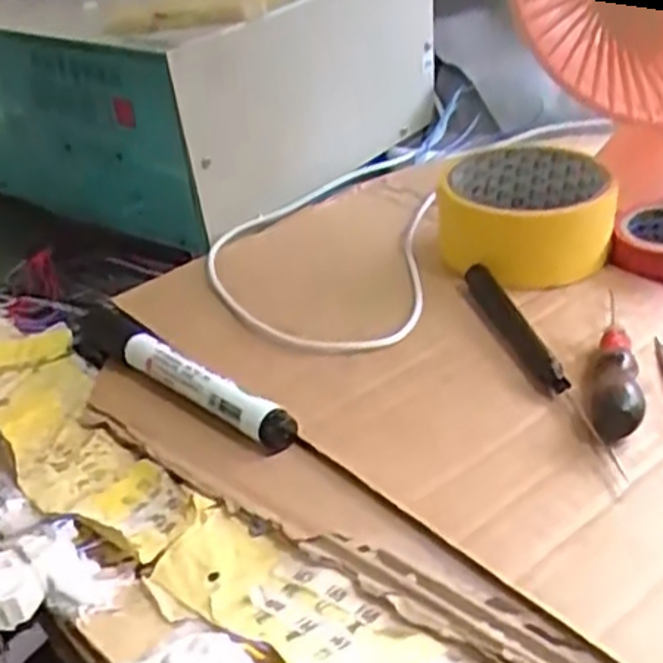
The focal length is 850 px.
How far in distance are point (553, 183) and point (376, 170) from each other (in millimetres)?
134

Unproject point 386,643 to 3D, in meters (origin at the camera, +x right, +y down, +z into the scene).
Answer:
(0.017, 0.096, 0.259)

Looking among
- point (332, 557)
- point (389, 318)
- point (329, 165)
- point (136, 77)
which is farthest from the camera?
point (329, 165)

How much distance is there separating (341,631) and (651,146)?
1.069 feet

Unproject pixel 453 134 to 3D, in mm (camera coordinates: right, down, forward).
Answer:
(87, -141, 621)

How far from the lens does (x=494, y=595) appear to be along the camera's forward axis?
0.879 feet

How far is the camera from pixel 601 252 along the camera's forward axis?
16.92 inches

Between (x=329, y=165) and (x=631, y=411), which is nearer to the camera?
(x=631, y=411)

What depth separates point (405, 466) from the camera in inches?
12.38

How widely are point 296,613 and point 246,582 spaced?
0.03 meters

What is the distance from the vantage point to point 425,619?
10.31 inches

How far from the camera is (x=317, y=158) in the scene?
1.908 ft

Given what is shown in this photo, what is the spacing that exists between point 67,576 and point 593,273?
28.8cm

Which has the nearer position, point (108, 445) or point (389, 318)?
point (108, 445)

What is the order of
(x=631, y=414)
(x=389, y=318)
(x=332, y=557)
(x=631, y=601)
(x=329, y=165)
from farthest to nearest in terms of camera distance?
(x=329, y=165) > (x=389, y=318) > (x=631, y=414) > (x=332, y=557) > (x=631, y=601)

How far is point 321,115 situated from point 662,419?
32.0cm

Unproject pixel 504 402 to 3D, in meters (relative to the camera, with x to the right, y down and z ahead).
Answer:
(0.070, 0.029, 0.343)

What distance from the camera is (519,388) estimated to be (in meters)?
0.35

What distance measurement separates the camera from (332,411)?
0.35 metres

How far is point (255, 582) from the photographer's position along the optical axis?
0.945 ft

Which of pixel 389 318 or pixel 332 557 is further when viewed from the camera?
pixel 389 318

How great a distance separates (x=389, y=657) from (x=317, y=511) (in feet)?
0.21

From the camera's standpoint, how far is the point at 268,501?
310mm
